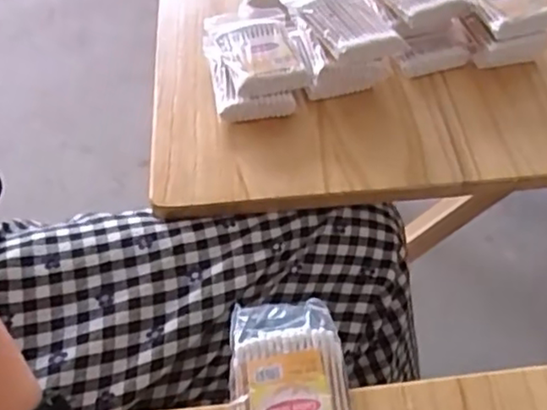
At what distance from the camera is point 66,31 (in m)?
1.452

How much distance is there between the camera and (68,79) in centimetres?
134.5

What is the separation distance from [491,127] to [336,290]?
0.172m

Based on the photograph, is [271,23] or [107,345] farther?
[271,23]

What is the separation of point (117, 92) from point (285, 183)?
94.0cm

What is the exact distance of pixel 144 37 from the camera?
140.8 cm

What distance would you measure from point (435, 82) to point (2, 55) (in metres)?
1.175

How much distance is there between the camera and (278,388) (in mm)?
347

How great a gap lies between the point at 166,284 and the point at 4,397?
0.534ft

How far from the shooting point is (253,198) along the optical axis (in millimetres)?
448

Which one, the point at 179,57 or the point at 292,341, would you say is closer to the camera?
the point at 292,341

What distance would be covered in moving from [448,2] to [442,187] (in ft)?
0.524

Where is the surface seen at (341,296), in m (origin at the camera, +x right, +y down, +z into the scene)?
(0.048, 0.063, 0.463)

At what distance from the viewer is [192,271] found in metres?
0.426

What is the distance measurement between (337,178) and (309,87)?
0.279 ft

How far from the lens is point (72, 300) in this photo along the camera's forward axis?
40.6 centimetres

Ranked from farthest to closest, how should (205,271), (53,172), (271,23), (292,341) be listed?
1. (53,172)
2. (271,23)
3. (205,271)
4. (292,341)

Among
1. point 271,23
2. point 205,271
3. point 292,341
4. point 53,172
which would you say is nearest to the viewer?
point 292,341

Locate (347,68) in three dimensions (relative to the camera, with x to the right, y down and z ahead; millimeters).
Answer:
(54, -101, 477)

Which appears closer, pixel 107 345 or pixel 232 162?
pixel 107 345

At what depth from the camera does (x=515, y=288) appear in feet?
3.316

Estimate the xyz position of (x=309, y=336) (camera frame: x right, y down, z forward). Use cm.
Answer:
(2.0, 7.1, 36.4)

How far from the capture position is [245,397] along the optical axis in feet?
1.139
